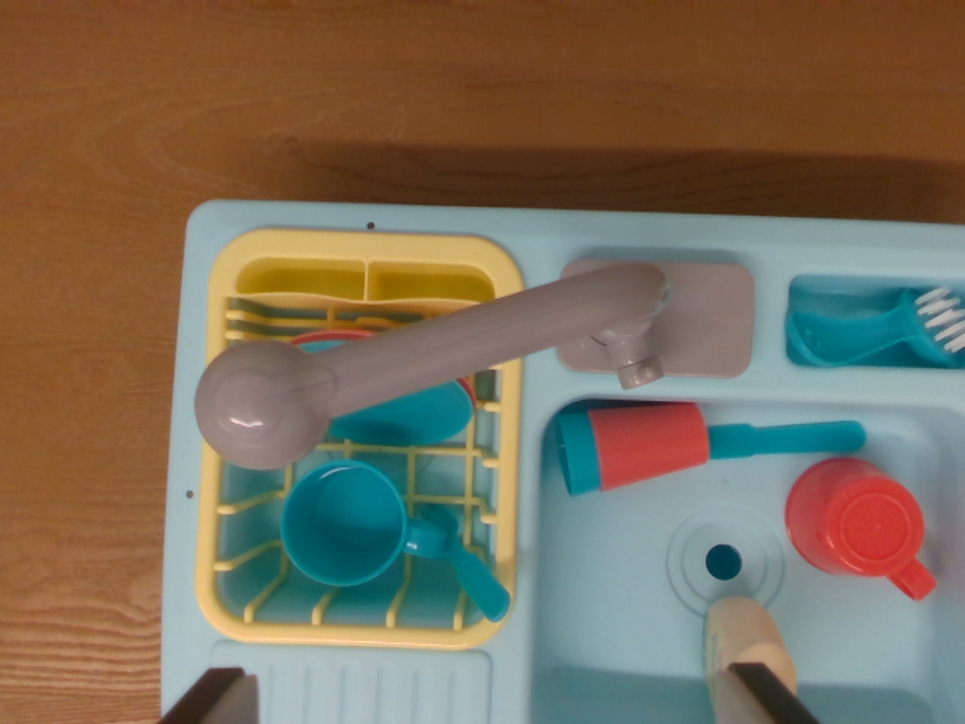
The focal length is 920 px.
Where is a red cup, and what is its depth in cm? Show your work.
Pixel: (855, 524)
Edge pixels: (852, 573), (883, 474)
Size in the image = √((883 − 852)² + (573 − 474)²) = 104 px
Real size ≈ 4.8 cm
Distance from the camera = focal length × real size / size in the image = 920 × 4.8 / 104 = 42.5 cm
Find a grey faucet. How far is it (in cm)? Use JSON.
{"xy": [269, 395], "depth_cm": 22.0}
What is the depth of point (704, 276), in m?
0.39
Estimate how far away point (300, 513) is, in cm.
43.9
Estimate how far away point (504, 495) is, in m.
0.41
